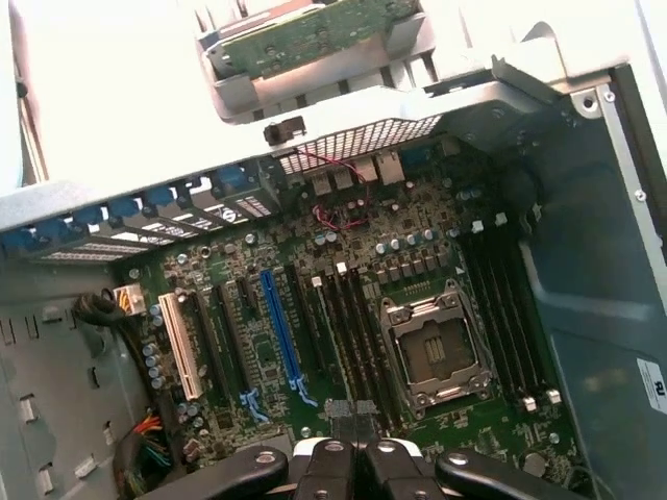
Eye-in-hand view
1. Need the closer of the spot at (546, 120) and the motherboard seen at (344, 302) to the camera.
The spot at (546, 120)
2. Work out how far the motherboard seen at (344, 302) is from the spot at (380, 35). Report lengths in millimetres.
About 234 millimetres
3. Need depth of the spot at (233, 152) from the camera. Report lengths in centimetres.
About 19.2 centimetres
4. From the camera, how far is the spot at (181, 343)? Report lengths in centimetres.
About 32.4 centimetres
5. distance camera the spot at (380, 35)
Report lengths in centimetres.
About 35.6 centimetres
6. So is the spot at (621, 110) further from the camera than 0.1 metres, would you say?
Yes
